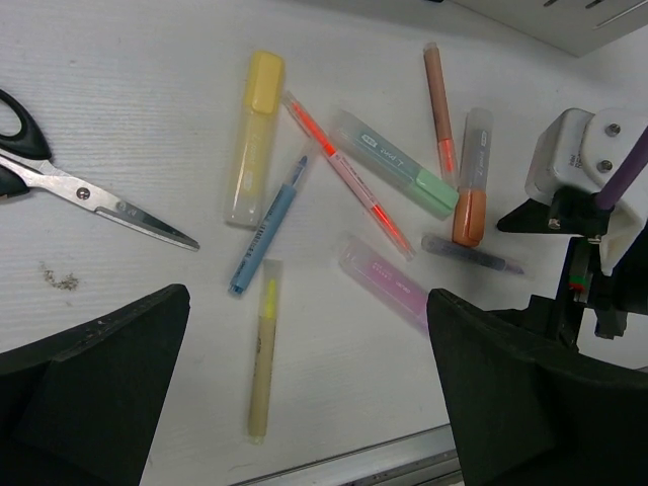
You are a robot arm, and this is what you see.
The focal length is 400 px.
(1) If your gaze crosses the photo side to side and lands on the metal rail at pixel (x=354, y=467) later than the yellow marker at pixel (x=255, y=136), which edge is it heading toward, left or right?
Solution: right
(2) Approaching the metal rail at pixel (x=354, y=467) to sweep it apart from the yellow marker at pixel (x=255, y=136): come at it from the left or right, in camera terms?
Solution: left
